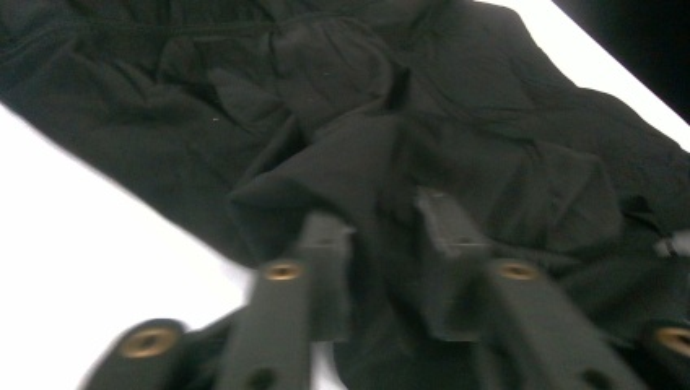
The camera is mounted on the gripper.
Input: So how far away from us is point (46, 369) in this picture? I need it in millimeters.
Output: 96 millimeters
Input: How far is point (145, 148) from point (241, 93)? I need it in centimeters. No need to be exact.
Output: 6 centimeters
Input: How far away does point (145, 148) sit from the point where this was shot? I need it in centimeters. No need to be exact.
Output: 11 centimeters
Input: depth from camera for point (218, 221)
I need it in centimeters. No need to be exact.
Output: 11 centimeters
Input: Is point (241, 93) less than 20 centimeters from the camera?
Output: yes
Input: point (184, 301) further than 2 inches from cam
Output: yes
